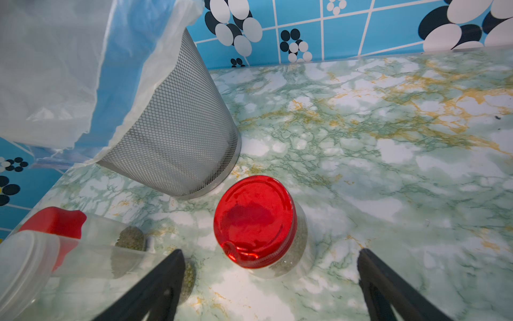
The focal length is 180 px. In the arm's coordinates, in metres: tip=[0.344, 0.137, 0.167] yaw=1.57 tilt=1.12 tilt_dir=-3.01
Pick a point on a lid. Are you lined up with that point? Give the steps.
Lid: pixel (255, 220)
Going straight down, the gripper lands at: (301, 281)
Offset right in the picture ≈ -0.015 m
Offset up in the picture ≈ 0.028 m
Picture right, in the arm's axes = (cos(yaw), sin(yaw)) = (cos(1.57), sin(1.57)) = (0.001, 1.000)
Picture up, in the arm's axes = (-sin(yaw), cos(yaw)) = (-1.000, 0.001)
Move = offset right × picture right + offset up × picture up = -0.015 × (0.001, 1.000) + 0.028 × (-1.000, 0.001) = (-0.028, -0.015) m
Goal = tip + move = (0.344, 0.137) + (-0.028, -0.015) = (0.316, 0.122) m
Distance to move = √((-0.028)² + (-0.015)²) = 0.032 m
Lined up (within 0.02 m)? 0.032 ≥ 0.02, so no
